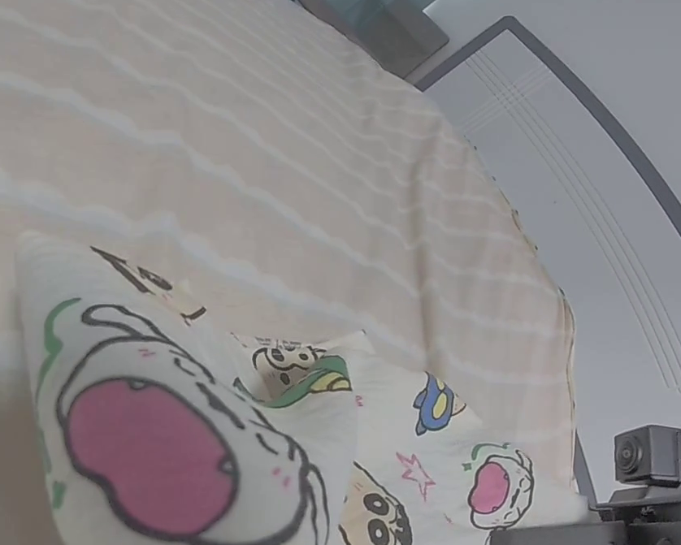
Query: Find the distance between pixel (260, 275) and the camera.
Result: Around 24.2 cm.
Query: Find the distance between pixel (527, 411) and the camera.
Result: Around 53.8 cm.
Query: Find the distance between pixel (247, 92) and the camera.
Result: Around 40.1 cm.
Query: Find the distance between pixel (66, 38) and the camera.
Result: Around 23.0 cm.
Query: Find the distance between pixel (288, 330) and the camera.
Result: Around 23.6 cm.
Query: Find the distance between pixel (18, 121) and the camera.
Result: Around 16.3 cm.
